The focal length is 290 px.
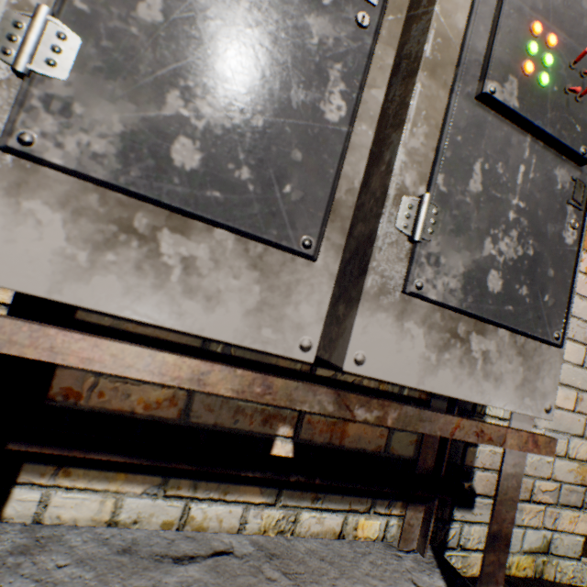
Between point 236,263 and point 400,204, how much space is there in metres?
0.35

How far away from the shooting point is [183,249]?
462 mm

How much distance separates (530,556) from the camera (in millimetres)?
1117

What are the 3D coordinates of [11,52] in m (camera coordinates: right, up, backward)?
(-0.38, 0.32, -0.39)

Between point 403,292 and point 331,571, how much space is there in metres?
0.72

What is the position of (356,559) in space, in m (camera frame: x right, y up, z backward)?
(0.17, -0.72, -0.79)

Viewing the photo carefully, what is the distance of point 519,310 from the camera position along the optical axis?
663 millimetres

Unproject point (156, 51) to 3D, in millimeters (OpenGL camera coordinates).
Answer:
(-206, 363, -441)

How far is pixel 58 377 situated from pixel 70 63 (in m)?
0.62

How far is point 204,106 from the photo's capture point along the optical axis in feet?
1.51

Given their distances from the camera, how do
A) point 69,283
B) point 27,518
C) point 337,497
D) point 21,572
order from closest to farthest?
point 69,283
point 21,572
point 27,518
point 337,497

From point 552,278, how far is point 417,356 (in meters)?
0.41

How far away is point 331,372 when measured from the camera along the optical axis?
87 cm

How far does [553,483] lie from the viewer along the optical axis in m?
1.16

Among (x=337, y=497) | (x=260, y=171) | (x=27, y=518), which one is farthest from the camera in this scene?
(x=337, y=497)

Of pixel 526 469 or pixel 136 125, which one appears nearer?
pixel 136 125

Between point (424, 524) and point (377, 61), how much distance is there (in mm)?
1229

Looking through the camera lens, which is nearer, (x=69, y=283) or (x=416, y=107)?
(x=69, y=283)

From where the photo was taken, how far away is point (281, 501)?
2.70 feet

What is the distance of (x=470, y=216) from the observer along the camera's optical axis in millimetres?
624

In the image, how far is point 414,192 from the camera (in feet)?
1.96

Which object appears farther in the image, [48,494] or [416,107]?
[48,494]

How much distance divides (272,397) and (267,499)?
499mm
